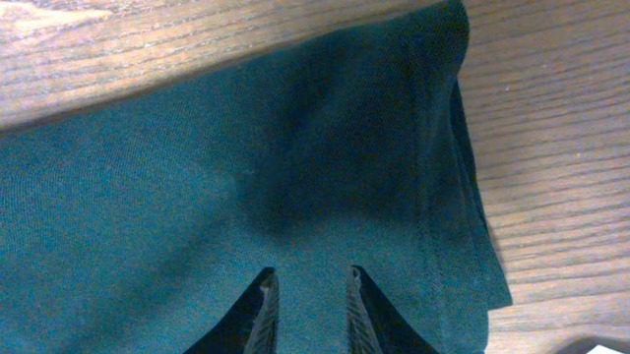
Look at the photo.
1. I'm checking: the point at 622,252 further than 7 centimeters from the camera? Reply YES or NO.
YES
